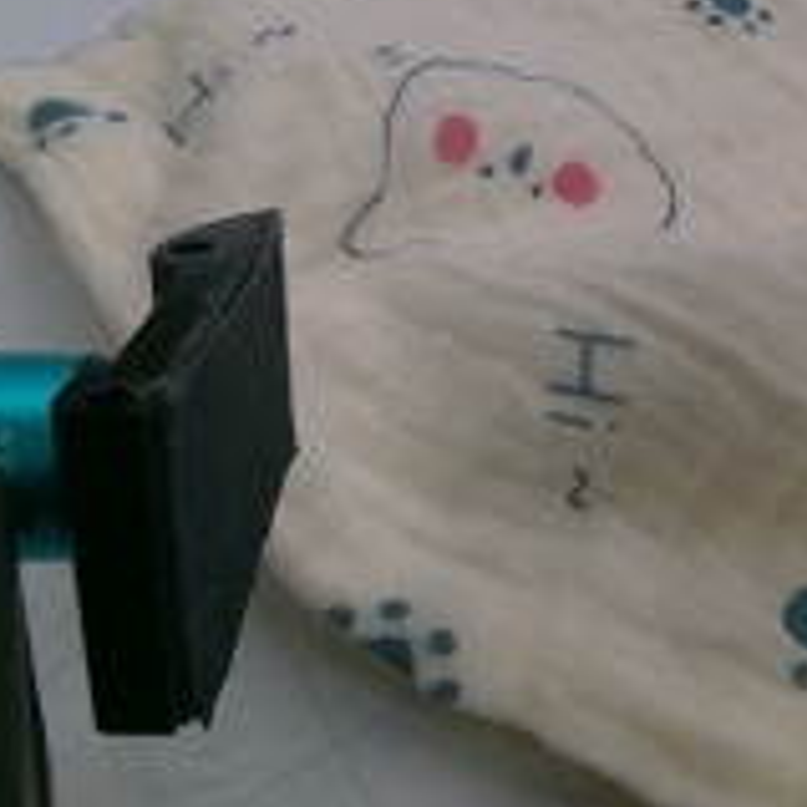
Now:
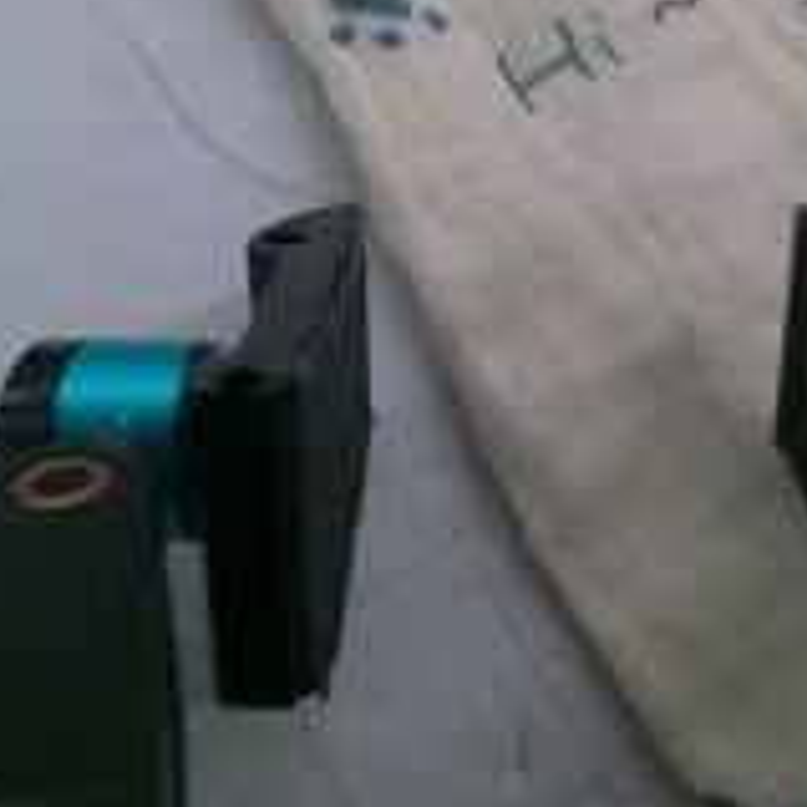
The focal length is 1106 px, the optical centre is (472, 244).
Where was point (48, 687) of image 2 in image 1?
on the gripper
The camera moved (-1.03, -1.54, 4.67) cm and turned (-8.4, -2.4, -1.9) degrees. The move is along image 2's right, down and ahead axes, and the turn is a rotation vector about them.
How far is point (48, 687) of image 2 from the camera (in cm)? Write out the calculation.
Match in image 1: it moves with the camera, so can't triangulate
Depth: about 5.3 cm
